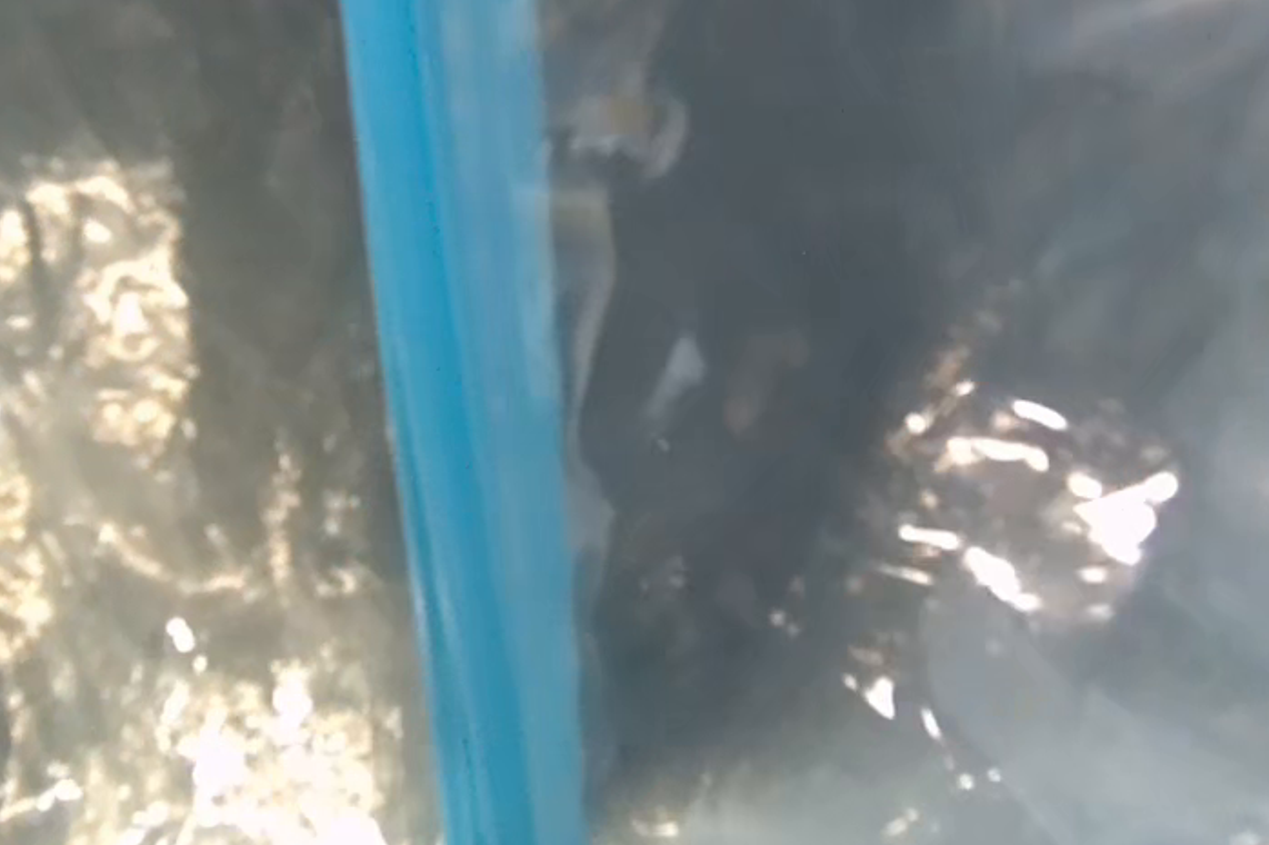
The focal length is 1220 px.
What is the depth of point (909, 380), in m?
0.08
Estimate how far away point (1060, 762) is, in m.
0.10
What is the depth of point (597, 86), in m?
0.08
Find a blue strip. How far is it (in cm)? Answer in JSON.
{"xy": [484, 551], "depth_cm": 9.2}
